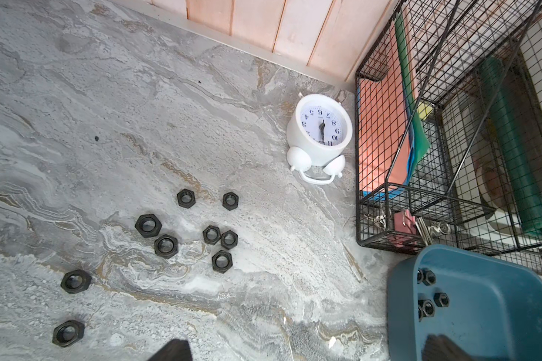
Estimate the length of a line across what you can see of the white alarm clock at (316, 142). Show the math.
Real span ≈ 11.7 cm
Opposite edges: (306, 181), (328, 97)
Span in pixels = √((328 − 306)² + (181 − 97)²) = 87 px
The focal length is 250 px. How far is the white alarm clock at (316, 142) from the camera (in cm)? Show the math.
Depth = focal length × real span ÷ span in pixels = 250 × 11.7 ÷ 87 = 33.6 cm
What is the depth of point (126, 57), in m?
0.313
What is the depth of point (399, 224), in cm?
36.0
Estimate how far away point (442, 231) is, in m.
0.377
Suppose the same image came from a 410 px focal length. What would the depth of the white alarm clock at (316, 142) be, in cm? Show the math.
Depth = focal length × real span ÷ span in pixels = 410 × 11.7 ÷ 87 = 55.1 cm
